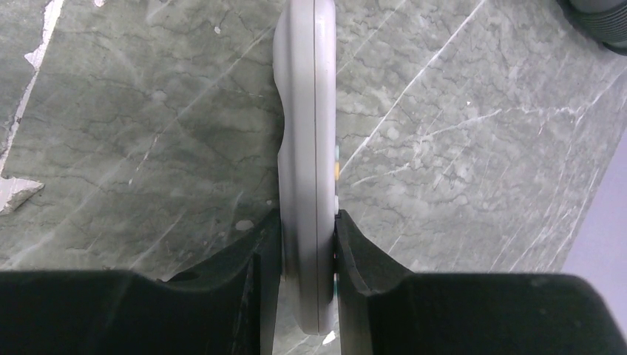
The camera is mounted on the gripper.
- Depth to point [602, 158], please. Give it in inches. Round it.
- ~17 inches
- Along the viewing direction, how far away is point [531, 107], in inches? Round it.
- ~11 inches
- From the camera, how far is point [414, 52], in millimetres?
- ~179 millimetres
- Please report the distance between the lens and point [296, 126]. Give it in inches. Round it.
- ~4 inches
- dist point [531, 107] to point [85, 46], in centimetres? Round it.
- ~31 centimetres
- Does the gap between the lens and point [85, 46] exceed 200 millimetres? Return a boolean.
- False
